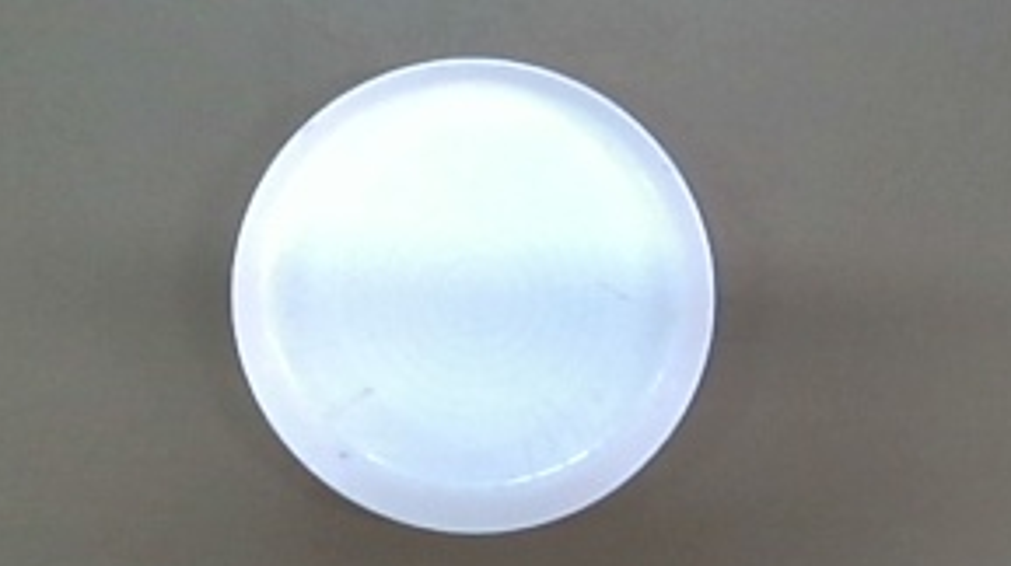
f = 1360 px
### Can you tell whether the round white plate is broader than 30 cm? Return a boolean.
false

### How far away from the viewer does the round white plate sit? [centimeters] Round it.
53 cm

